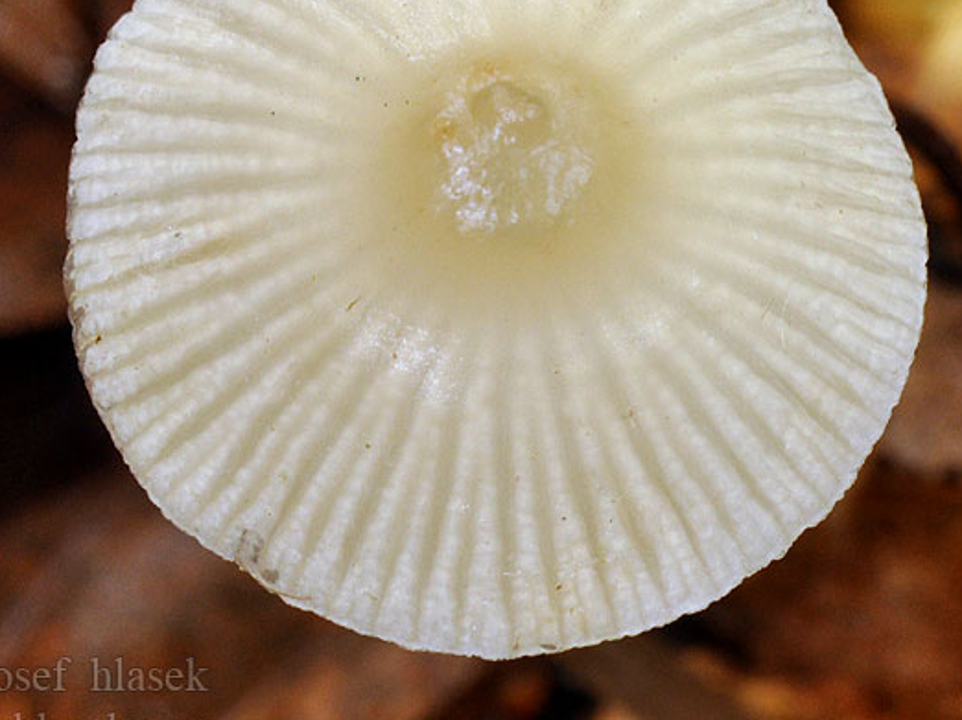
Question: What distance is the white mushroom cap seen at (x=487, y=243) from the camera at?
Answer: Roughly 3.4 centimeters from the viewpoint.

